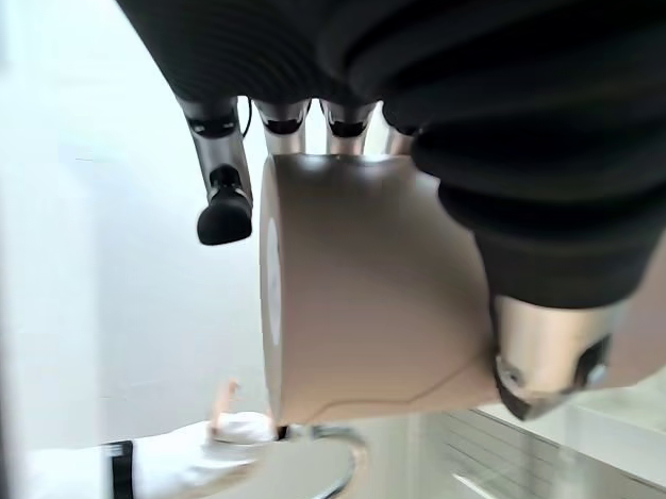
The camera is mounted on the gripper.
Operator: How do the spot at [236, 182] and the spot at [490, 232] compare, which is closer to the camera?
Robot: the spot at [490, 232]
Operator: Say whether the spot at [653, 358] is located less than 20 centimeters from the camera that shot this. Answer yes or no.
Robot: yes
Operator: Determine the distance from the spot at [653, 358] to the spot at [439, 343]. I need it in centimetres.
Robot: 9.1 centimeters
Operator: how far away is the spot at [420, 163] from the spot at [493, 330]
I need it in centimetres.
Robot: 5.3 centimeters
Operator: Guess how far the spot at [420, 163] is from the lens. I need it in centimetres.
Robot: 7.0 centimeters
Operator: How far into the scene is the spot at [493, 330], counting from the camera? I need it in centimetres.
Robot: 9.2 centimeters
